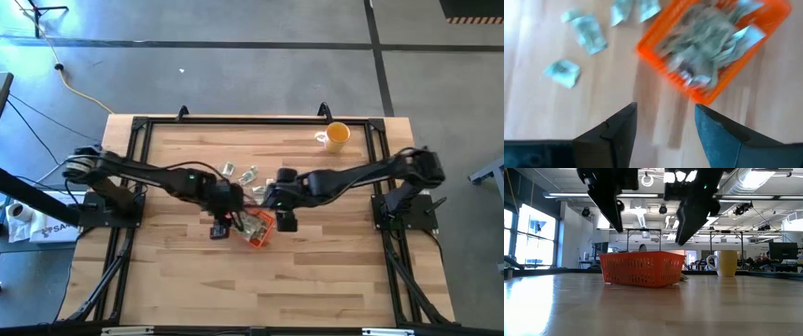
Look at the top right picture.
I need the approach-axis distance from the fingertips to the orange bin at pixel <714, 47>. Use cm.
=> 9.6 cm
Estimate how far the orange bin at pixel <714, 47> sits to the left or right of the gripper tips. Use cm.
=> 6.4 cm right
